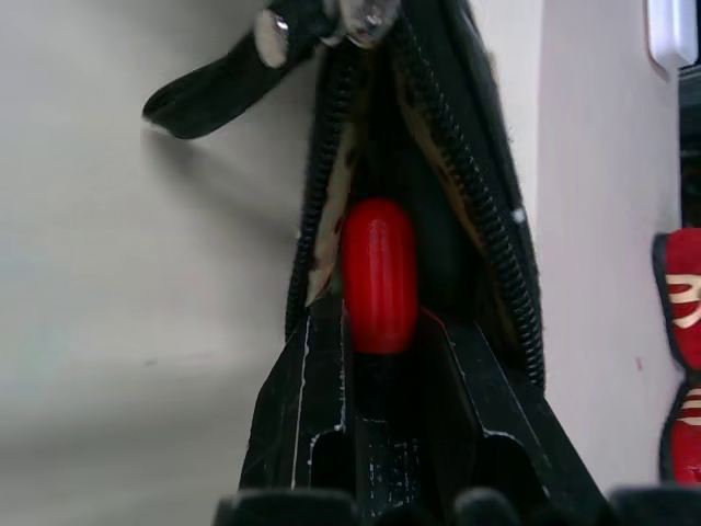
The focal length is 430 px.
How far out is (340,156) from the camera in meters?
0.078

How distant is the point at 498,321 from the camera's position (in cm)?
7.6

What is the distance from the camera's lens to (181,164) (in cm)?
12.6

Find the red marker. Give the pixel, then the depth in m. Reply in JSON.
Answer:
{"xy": [378, 274], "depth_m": 0.086}

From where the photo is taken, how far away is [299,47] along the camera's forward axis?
7.4 cm

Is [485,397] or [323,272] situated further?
[323,272]

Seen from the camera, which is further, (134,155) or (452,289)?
(134,155)

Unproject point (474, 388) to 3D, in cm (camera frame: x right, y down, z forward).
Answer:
(1.9, 1.8, 6.3)

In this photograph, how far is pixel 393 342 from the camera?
8.4cm

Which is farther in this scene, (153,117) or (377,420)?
(153,117)

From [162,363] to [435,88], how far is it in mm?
99

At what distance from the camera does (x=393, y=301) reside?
0.086 meters

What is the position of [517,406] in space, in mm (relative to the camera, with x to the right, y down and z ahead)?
(25, 21, 62)

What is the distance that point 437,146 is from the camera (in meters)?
0.077

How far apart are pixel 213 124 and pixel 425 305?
68 mm

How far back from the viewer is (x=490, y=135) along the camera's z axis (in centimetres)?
7.7
